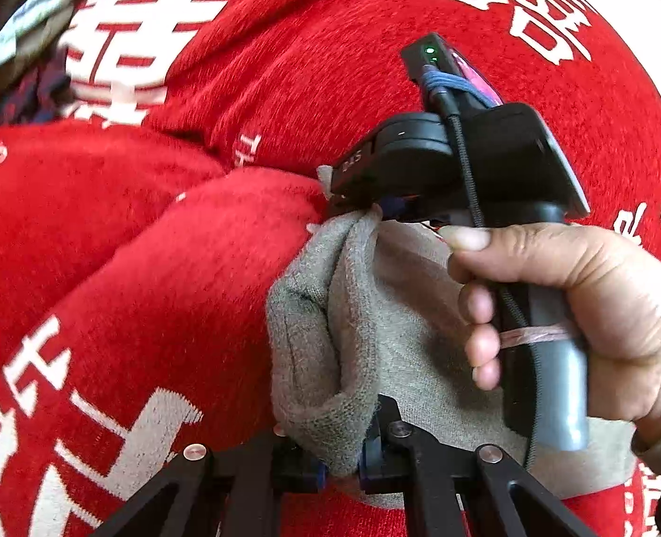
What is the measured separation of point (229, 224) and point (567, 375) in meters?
0.232

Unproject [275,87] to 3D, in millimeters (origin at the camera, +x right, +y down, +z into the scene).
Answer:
(-65, -212, 286)

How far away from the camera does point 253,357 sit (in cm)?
13.4

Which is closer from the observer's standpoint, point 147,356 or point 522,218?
point 522,218

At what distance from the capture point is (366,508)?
3.61 inches

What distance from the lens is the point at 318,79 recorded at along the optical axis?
270 mm

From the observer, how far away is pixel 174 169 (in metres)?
0.278

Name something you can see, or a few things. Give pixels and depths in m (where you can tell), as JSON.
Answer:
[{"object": "small grey knitted garment", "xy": [341, 334]}, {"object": "red blanket", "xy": [153, 268], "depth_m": 0.163}, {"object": "dark patterned cloth", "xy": [35, 93]}]

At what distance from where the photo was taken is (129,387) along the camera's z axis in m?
0.099

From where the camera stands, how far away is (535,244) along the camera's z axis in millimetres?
81

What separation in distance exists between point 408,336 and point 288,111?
0.905 ft

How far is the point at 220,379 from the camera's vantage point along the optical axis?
4.70 inches

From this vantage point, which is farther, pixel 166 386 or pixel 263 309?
pixel 263 309

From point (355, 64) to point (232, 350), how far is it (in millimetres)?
297

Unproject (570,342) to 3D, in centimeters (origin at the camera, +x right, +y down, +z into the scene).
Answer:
(8.5, 2.4, 7.4)

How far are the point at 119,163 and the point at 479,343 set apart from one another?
12.82 inches

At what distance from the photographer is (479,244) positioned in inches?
3.82

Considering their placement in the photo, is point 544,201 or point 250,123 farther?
point 250,123
